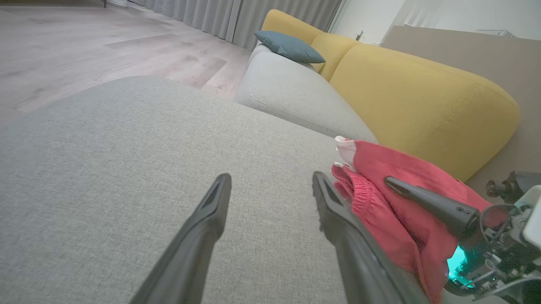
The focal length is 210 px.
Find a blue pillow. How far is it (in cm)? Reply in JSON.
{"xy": [284, 44], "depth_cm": 159.7}
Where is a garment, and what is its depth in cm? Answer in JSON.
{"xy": [403, 237], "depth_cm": 20.2}
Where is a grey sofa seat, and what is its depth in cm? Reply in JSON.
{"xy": [284, 90], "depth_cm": 74.7}
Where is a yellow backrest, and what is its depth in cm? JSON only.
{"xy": [438, 113], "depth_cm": 64.7}
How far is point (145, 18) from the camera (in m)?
2.509
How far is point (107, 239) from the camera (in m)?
0.159
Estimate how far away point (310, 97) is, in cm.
77.5
